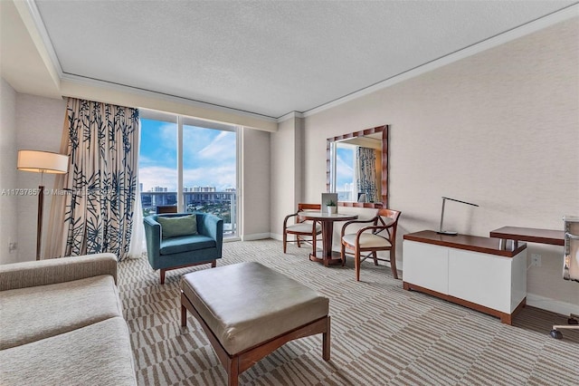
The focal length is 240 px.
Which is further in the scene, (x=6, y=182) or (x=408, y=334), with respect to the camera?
(x=6, y=182)

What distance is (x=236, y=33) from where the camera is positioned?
8.15ft

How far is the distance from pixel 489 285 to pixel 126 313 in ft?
10.6

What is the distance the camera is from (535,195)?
2332 mm

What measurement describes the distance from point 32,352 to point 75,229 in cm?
330

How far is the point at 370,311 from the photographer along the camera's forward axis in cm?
225

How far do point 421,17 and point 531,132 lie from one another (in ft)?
5.01

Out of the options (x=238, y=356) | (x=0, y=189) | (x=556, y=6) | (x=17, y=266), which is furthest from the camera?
(x=0, y=189)

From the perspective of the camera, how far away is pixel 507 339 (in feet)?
6.00

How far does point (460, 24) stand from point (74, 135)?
4996mm

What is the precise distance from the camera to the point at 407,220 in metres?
3.33

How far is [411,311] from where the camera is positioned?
7.39ft

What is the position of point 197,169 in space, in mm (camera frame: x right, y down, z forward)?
(-1838, -462, 4891)

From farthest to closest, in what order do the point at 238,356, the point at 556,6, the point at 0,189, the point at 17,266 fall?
the point at 0,189
the point at 556,6
the point at 17,266
the point at 238,356

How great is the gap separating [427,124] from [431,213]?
113 cm

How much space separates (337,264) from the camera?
12.1 feet

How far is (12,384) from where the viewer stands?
824 mm

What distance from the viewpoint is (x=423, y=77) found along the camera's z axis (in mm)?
3141

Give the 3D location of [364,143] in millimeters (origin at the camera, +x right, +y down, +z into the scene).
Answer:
(1201, -793, 3930)

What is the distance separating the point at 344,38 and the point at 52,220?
4517 mm

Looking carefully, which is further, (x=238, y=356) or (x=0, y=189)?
(x=0, y=189)

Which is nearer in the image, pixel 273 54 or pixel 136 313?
pixel 136 313

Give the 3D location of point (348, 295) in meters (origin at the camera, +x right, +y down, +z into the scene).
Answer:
(0.63, 1.09, 2.58)
